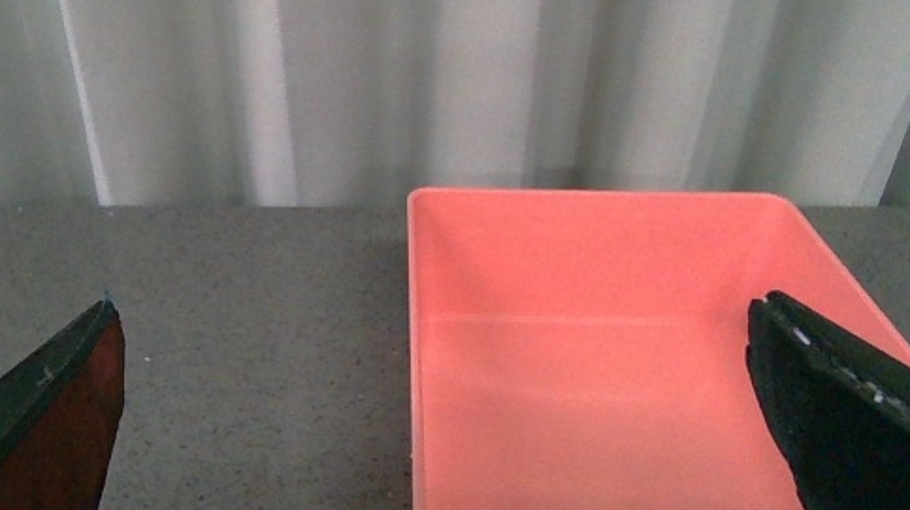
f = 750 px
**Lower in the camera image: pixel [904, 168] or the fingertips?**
the fingertips

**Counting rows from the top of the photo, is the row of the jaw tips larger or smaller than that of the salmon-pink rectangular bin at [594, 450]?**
smaller

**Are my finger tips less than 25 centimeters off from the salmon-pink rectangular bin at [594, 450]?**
no

